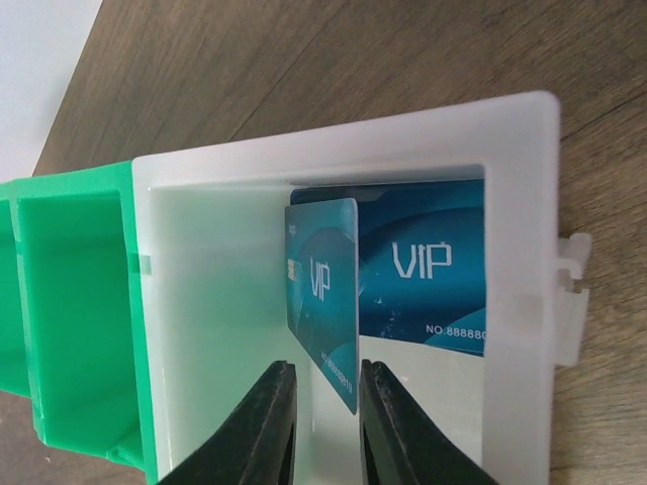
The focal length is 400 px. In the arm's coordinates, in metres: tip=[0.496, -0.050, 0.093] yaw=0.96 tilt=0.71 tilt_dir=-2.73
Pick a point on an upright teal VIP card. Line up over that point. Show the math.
Upright teal VIP card: at (324, 293)
Going straight down, the gripper lands at: (356, 367)
Error right in the image: about -0.020 m
Error up in the image: about 0.015 m
Image right, in the arm's axes = (cos(yaw), sin(yaw)) = (cos(0.96), sin(0.96)) = (0.574, 0.819)
Image up, in the arm's axes = (-sin(yaw), cos(yaw)) = (-0.819, 0.574)
Move = error right * image right + error up * image up = -0.020 * (0.574, 0.819) + 0.015 * (-0.819, 0.574) = (-0.024, -0.008) m
Goal = tip + move = (0.496, -0.050) + (-0.024, -0.008) = (0.472, -0.058) m
Length of the move = sqrt((-0.024)^2 + (-0.008)^2) = 0.025 m
Lined up before moving (within 0.02 m)? 0.025 >= 0.02, so no
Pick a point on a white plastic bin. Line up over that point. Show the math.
White plastic bin: at (213, 304)
Going straight down, the gripper lands at: (356, 367)
Error right in the image: about -0.066 m
Error up in the image: about 0.007 m
Image right, in the arm's axes = (cos(yaw), sin(yaw)) = (cos(0.96), sin(0.96)) = (0.574, 0.819)
Image up, in the arm's axes = (-sin(yaw), cos(yaw)) = (-0.819, 0.574)
Move = error right * image right + error up * image up = -0.066 * (0.574, 0.819) + 0.007 * (-0.819, 0.574) = (-0.044, -0.050) m
Goal = tip + move = (0.496, -0.050) + (-0.044, -0.050) = (0.452, -0.100) m
Length of the move = sqrt((-0.044)^2 + (-0.050)^2) = 0.067 m
Lined up before moving (within 0.02 m)? 0.067 >= 0.02, so no
